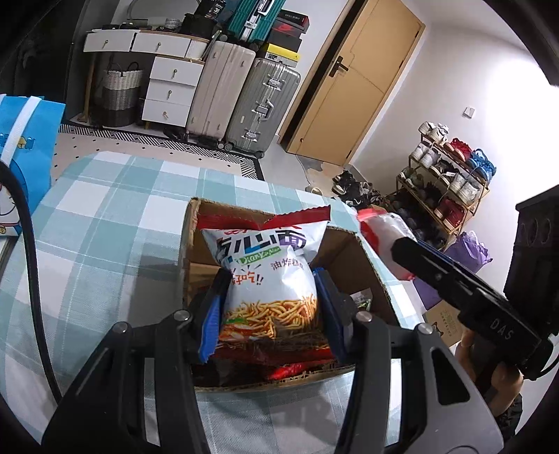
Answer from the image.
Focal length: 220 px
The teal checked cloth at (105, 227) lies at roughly 0.233 m from the camera.
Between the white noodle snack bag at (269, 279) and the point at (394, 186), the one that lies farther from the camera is the point at (394, 186).
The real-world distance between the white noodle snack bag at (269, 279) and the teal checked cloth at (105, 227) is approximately 0.274 m.
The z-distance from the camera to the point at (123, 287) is 0.195 m.
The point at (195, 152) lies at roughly 1.412 m from the camera.
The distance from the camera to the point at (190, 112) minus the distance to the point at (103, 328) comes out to 1.230 m.
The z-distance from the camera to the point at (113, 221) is 0.247 m.
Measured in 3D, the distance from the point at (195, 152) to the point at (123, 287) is 1.394 m.
